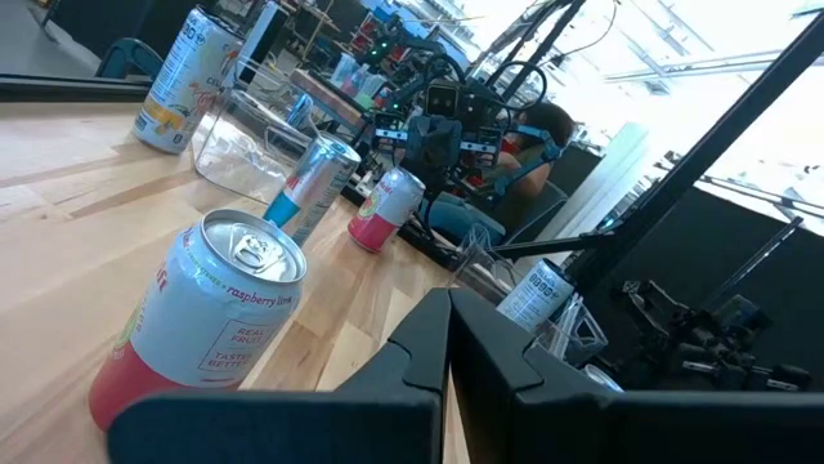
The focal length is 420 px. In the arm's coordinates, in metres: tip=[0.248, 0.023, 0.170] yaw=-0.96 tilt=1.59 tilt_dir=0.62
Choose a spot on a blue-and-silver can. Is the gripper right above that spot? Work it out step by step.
Blue-and-silver can: at (330, 160)
Where the gripper would land: below the picture
Error right in the picture ≈ -0.072 m
Error up in the picture ≈ 0.307 m
Picture right, in the arm's axes = (cos(yaw), sin(yaw)) = (cos(-0.96), sin(-0.96)) = (0.574, -0.819)
Picture up, in the arm's axes = (-sin(yaw), cos(yaw)) = (0.819, 0.574)
Move = error right × picture right + error up × picture up = -0.072 × (0.574, -0.819) + 0.307 × (0.819, 0.574) = (0.210, 0.235) m
New position = tip + move = (0.248, 0.023) + (0.210, 0.235) = (0.458, 0.258) m
Length of the move = √(0.210² + 0.235²) = 0.315 m
Lined up (within 0.02 m)? 0.315 ≥ 0.02, so no
